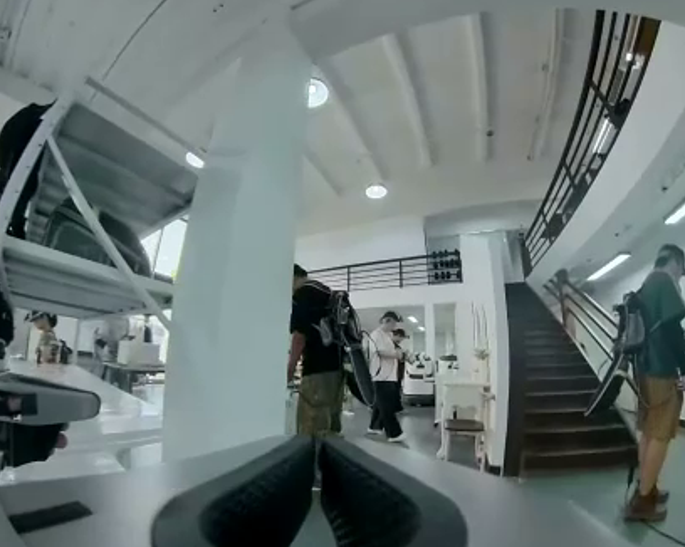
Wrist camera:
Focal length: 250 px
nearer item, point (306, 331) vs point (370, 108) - Point (306, 331).
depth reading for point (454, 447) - 2.30 m.
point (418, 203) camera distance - 6.64 m.
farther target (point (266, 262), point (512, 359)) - Point (512, 359).
